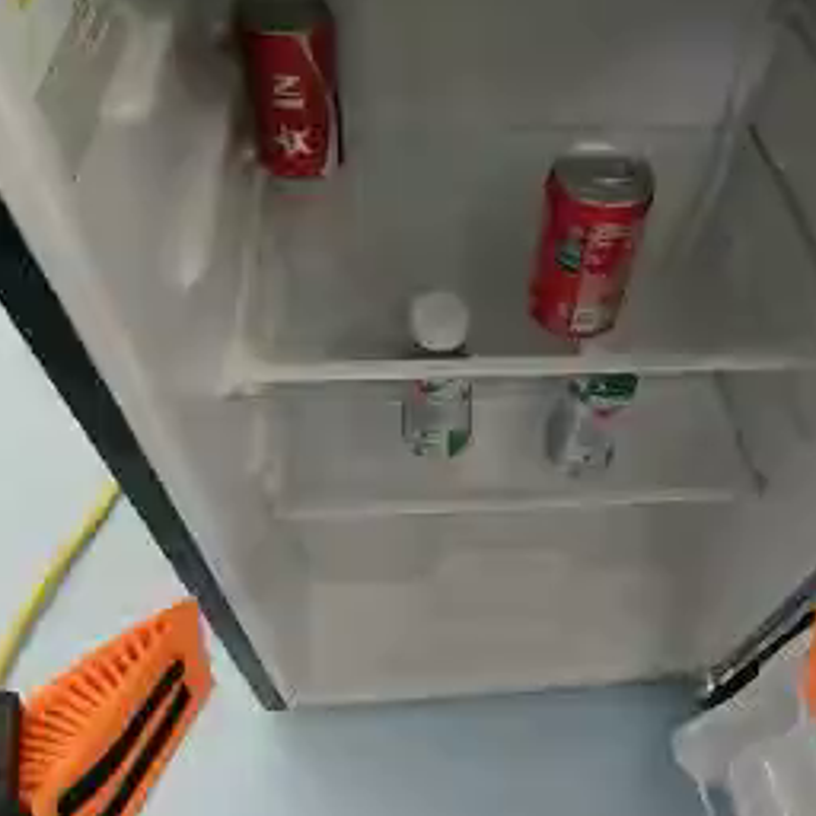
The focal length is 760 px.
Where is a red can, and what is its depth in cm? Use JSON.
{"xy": [600, 189], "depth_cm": 39.7}
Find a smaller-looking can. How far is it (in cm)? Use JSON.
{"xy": [581, 438], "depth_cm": 57.9}
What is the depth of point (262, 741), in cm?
70.2
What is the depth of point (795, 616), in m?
0.607
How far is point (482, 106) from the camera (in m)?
0.597
